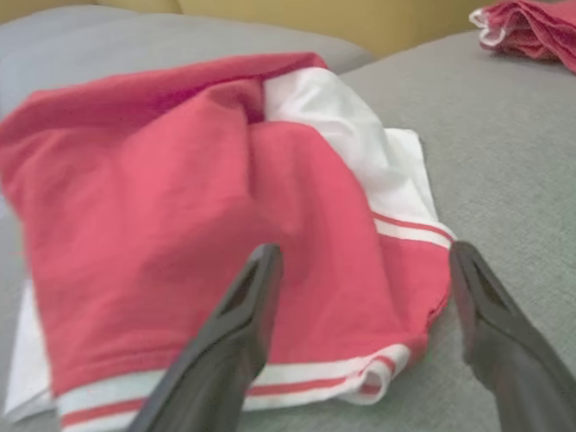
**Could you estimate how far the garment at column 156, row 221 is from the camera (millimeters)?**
151 millimeters

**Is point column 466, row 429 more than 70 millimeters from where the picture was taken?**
yep

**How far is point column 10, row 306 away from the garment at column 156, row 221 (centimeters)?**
13.3 centimeters

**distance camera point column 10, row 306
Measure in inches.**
9.2 inches

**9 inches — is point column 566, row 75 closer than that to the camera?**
nope

